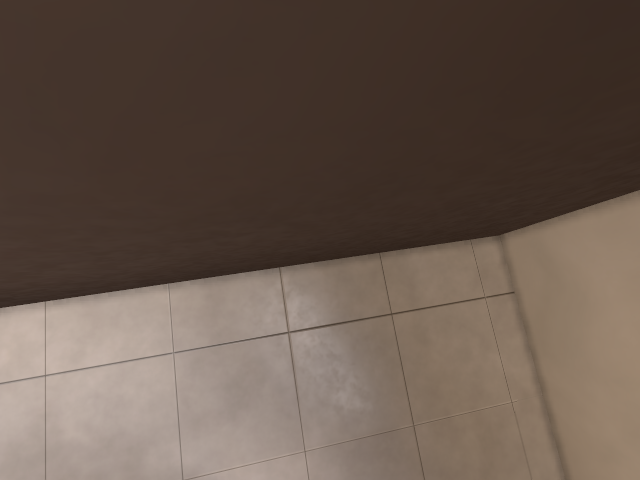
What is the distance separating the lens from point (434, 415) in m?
1.31

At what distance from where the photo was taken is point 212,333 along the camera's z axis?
1266mm

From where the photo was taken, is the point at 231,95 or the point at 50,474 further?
the point at 50,474

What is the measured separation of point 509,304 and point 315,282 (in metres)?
0.90

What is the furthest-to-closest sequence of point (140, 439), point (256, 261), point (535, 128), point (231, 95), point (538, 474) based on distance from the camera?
1. point (538, 474)
2. point (140, 439)
3. point (256, 261)
4. point (535, 128)
5. point (231, 95)

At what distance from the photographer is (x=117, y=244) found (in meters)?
0.59

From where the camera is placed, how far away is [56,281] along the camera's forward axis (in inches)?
33.66

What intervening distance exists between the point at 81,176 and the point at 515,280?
161.9cm

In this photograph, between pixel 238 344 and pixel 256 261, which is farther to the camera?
pixel 238 344

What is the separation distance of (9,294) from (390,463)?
143.1 centimetres

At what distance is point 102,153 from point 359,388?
4.157 feet

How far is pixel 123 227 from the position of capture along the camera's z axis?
1.652 ft

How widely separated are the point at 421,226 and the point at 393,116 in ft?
2.19

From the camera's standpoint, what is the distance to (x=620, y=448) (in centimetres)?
107.7

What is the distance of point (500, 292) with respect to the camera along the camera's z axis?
4.771ft

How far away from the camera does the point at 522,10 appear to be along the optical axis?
0.21 metres

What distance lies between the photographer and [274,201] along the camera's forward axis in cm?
49.8

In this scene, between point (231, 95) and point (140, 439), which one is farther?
point (140, 439)

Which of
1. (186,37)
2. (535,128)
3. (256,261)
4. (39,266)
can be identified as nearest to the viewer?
(186,37)

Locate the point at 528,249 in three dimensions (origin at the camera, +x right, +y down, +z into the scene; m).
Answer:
(0.889, 0.041, 1.351)

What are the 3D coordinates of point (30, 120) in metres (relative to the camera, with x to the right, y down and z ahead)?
(-0.212, -0.088, 0.232)

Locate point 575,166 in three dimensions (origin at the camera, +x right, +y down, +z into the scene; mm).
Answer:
(466, -134, 577)

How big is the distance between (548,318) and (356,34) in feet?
4.90
